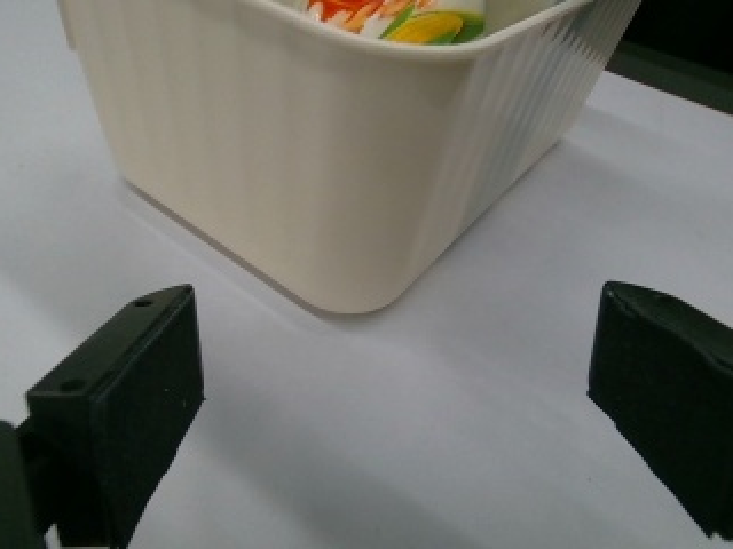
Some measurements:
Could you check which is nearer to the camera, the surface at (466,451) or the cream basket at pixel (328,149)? the cream basket at pixel (328,149)
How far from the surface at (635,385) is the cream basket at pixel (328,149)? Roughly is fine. 8 cm
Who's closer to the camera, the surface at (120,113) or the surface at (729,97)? the surface at (120,113)
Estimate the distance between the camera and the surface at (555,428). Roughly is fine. 15 cm
